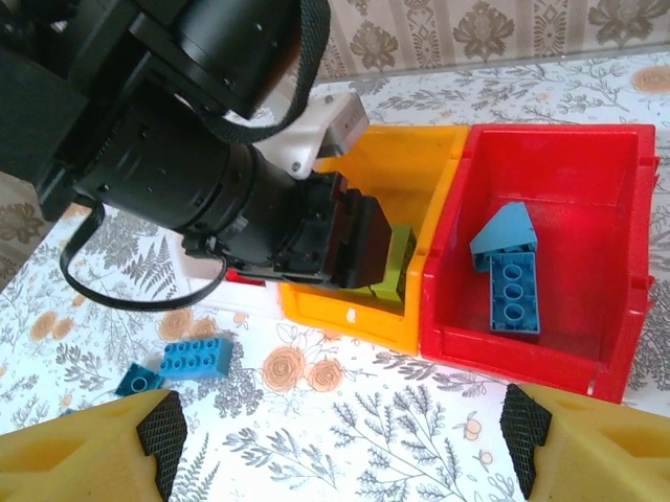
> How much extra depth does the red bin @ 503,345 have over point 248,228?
5.1 centimetres
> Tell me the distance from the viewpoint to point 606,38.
43.6 centimetres
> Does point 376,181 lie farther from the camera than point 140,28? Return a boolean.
true
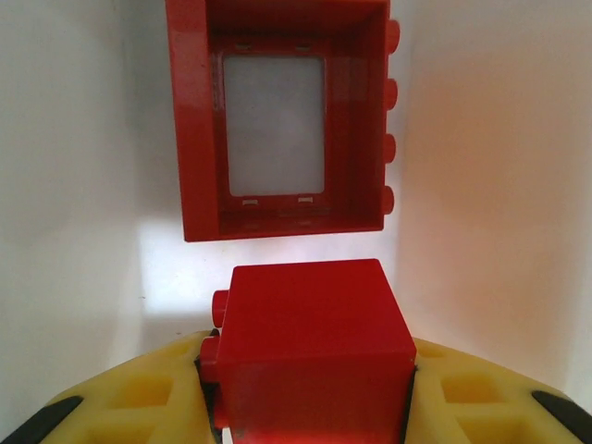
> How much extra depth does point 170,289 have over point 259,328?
6.4 centimetres
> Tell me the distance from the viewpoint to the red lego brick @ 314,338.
6.7 centimetres
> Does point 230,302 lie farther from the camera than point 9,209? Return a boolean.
false
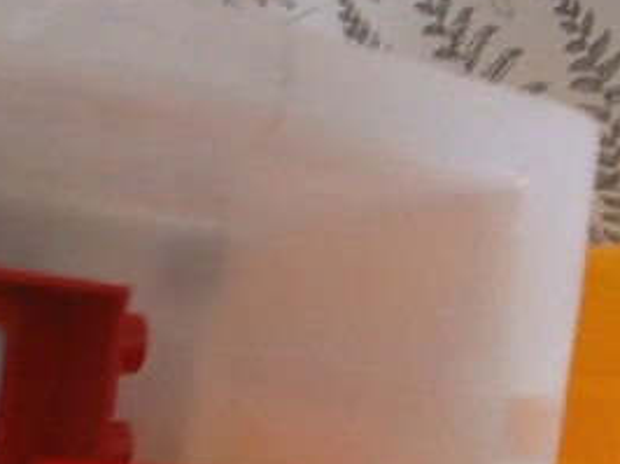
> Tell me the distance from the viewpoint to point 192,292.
16.5 centimetres
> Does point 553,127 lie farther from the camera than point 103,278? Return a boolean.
false
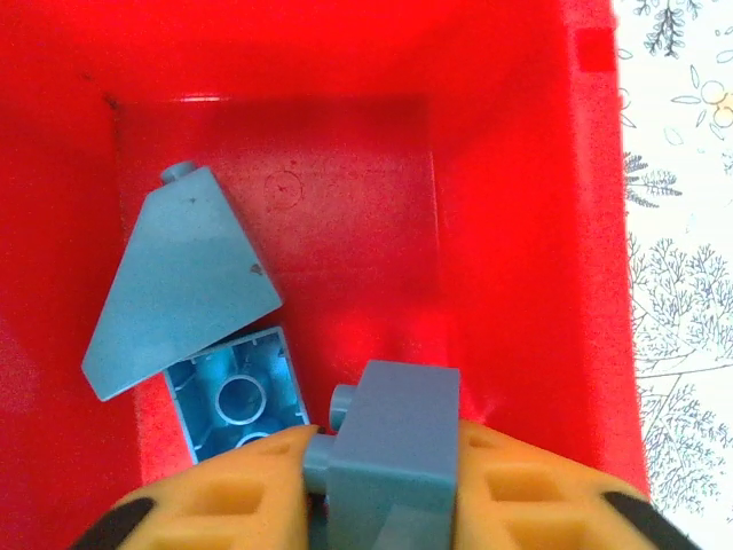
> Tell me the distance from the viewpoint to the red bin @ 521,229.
9.8 centimetres
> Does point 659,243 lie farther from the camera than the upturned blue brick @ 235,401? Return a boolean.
true
